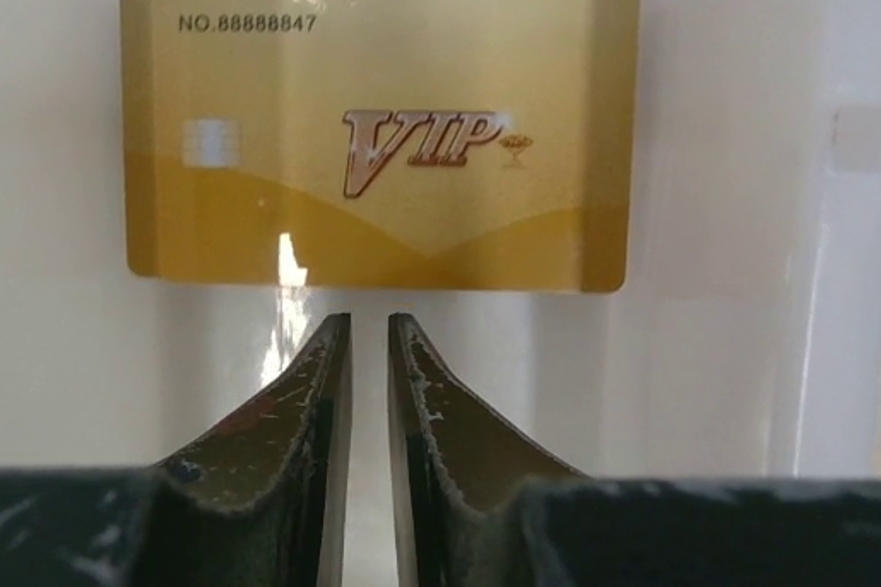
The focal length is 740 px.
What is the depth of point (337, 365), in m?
0.12
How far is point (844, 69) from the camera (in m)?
0.15
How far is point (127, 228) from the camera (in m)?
0.14
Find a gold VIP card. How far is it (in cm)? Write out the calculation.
Pixel: (380, 125)
Opposite edges: (126, 130), (631, 140)
Span in pixels = sqrt((631 - 126)^2 + (140 - 130)^2) = 505 px
Actual span ≈ 9.0 cm
Depth = focal length * actual span / span in pixels = 740 * 9.0 / 505 = 13.2 cm
